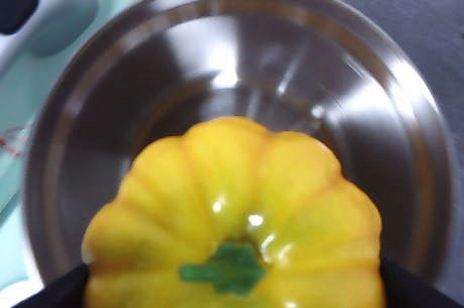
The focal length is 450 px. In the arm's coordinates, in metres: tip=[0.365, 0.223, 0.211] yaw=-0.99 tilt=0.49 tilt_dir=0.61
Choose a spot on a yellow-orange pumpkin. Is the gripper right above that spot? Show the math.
Yellow-orange pumpkin: pixel (235, 261)
Where the gripper would land: (237, 276)
Gap right in the image ≈ -0.001 m
Gap up in the image ≈ 0.006 m
Image right, in the arm's axes = (cos(yaw), sin(yaw)) = (cos(-0.99), sin(-0.99)) = (0.549, -0.836)
Image up, in the arm's axes = (-sin(yaw), cos(yaw)) = (0.836, 0.549)
Move = gap right · image right + gap up · image up = -0.001 · (0.549, -0.836) + 0.006 · (0.836, 0.549) = (0.004, 0.004) m
Target = tip + move = (0.365, 0.223) + (0.004, 0.004) = (0.369, 0.227) m
Distance to move = √(0.004² + 0.004²) = 0.006 m
Lined up (within 0.02 m)? 0.006 < 0.02, so yes
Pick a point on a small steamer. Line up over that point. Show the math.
Small steamer: pixel (236, 109)
Where the gripper would land: (237, 276)
Gap right in the image ≈ -0.001 m
Gap up in the image ≈ 0.065 m
Image right, in the arm's axes = (cos(yaw), sin(yaw)) = (cos(-0.99), sin(-0.99)) = (0.549, -0.836)
Image up, in the arm's axes = (-sin(yaw), cos(yaw)) = (0.836, 0.549)
Move = gap right · image right + gap up · image up = -0.001 · (0.549, -0.836) + 0.065 · (0.836, 0.549) = (0.054, 0.037) m
Target = tip + move = (0.365, 0.223) + (0.054, 0.037) = (0.419, 0.260) m
Distance to move = √(0.054² + 0.037²) = 0.065 m
Lined up to begin with (within 0.02 m)? 0.065 ≥ 0.02, so no
